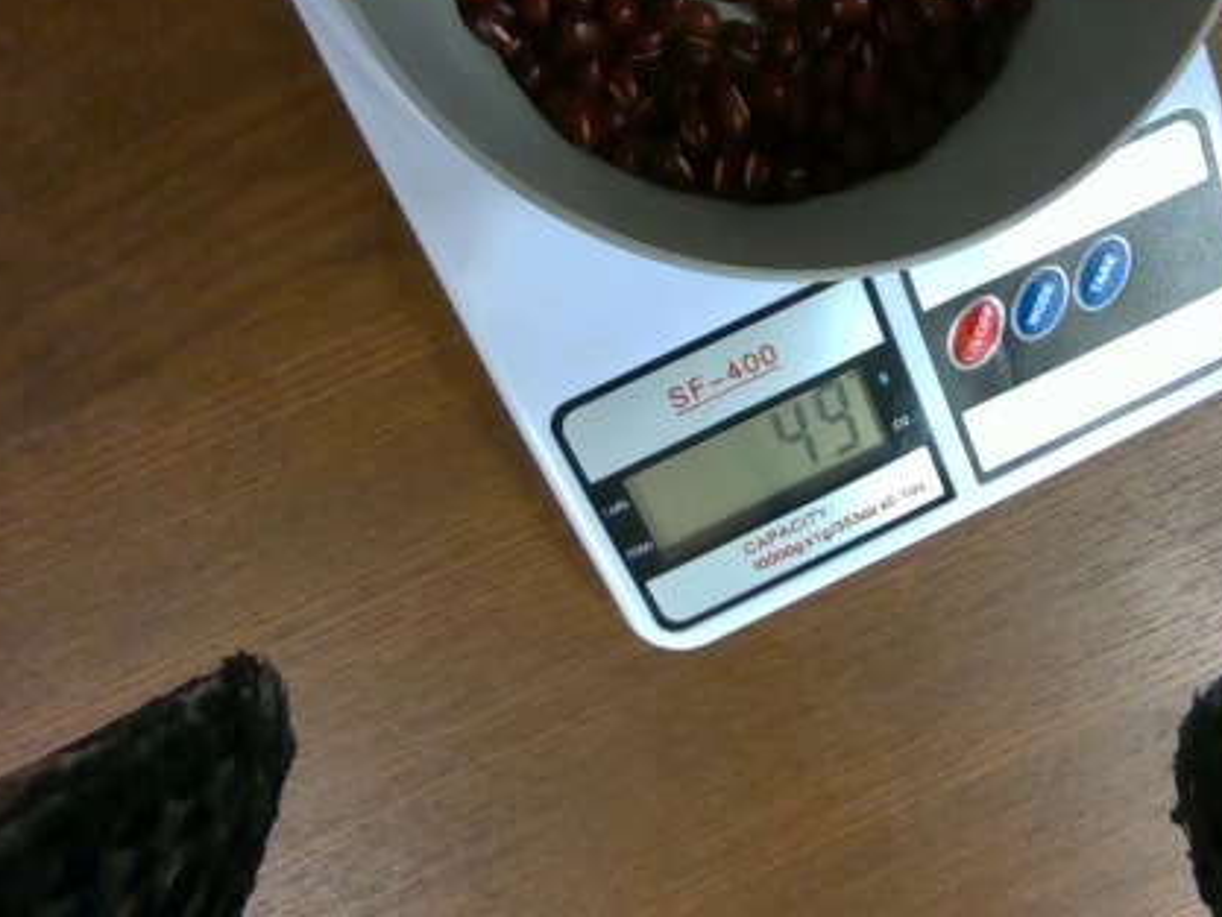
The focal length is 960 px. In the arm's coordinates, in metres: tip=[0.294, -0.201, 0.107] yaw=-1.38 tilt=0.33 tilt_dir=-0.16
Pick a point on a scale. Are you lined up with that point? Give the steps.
Scale: pixel (772, 423)
Where the gripper would land: (689, 488)
Gap right in the picture ≈ 0.017 m
Gap up in the picture ≈ 0.013 m
Picture right, in the arm's axes = (cos(yaw), sin(yaw)) = (cos(-1.38), sin(-1.38)) = (0.190, -0.982)
Picture up, in the arm's axes = (-sin(yaw), cos(yaw)) = (0.982, 0.190)
Move = gap right × picture right + gap up × picture up = 0.017 × (0.190, -0.982) + 0.013 × (0.982, 0.190) = (0.016, -0.014) m
Goal = tip + move = (0.294, -0.201) + (0.016, -0.014) = (0.310, -0.215) m
Distance to move = √(0.016² + (-0.014)²) = 0.021 m
Lined up (within 0.02 m)? 0.021 ≥ 0.02, so no
